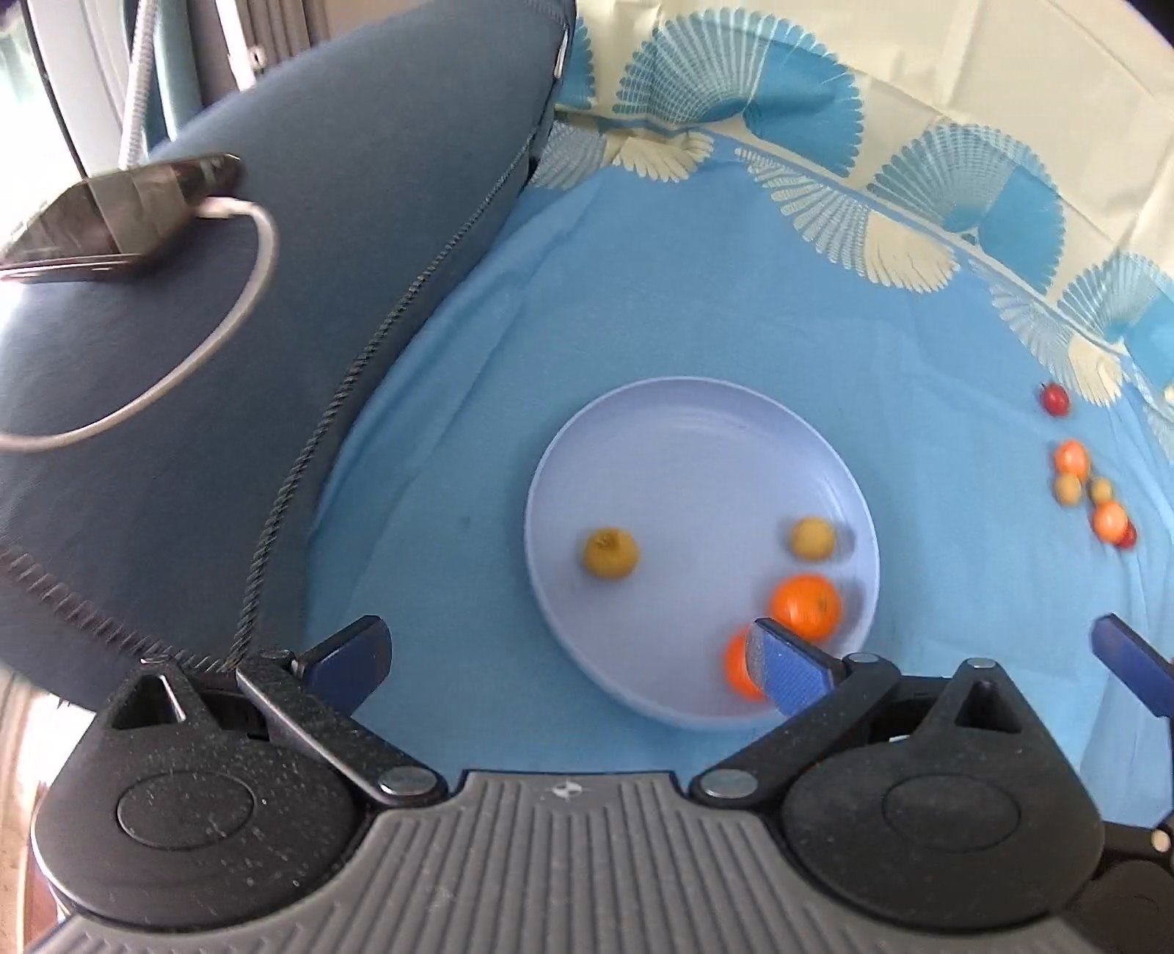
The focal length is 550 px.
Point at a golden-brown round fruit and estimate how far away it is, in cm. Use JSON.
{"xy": [609, 555], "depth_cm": 26.1}
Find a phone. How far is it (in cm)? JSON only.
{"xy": [148, 210], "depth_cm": 15.8}
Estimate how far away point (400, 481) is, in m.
0.296
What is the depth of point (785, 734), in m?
0.069
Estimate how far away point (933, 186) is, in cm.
42.2
